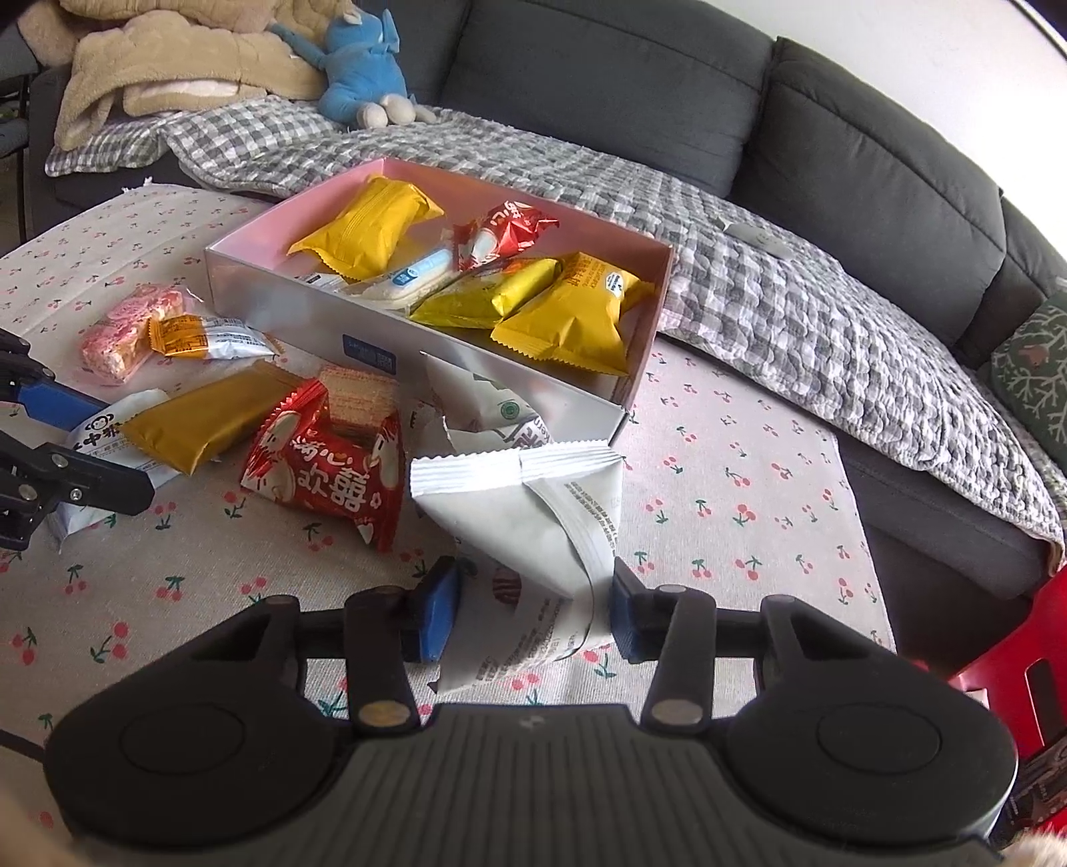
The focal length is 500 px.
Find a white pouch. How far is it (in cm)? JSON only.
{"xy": [542, 510], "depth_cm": 12.4}
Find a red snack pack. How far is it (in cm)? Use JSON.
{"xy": [513, 227], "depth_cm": 28.4}
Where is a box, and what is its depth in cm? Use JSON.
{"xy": [257, 284], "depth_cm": 22.7}
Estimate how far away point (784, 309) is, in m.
0.37
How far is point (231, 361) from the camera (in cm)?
22.5
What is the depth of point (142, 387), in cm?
20.2
